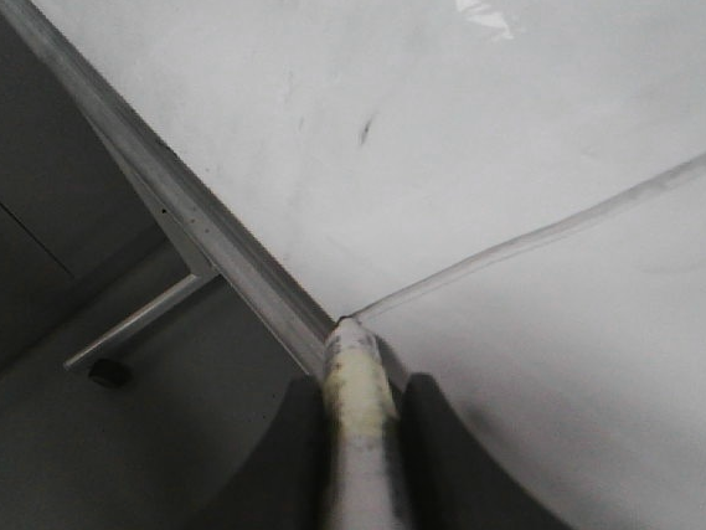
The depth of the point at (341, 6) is 174 mm.
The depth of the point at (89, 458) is 977 mm.
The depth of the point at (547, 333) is 147 mm.
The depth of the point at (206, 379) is 980 mm.
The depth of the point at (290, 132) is 193 mm.
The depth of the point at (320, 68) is 182 mm.
